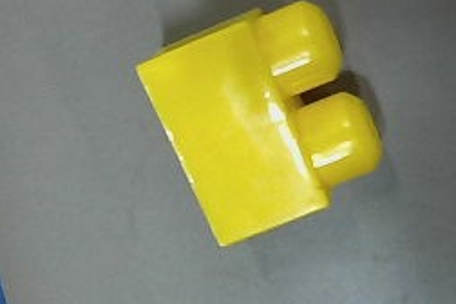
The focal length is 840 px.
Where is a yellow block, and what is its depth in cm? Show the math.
Pixel: (263, 154)
Endpoints: (224, 25), (306, 214)
Apparent size = √((306 - 224)² + (214 - 25)²) = 206 px
True size ≈ 6.2 cm
Depth = focal length × true size / apparent size = 840 × 6.2 / 206 = 25.3 cm
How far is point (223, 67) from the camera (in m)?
0.25
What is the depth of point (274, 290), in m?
0.29
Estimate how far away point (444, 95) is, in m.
0.27
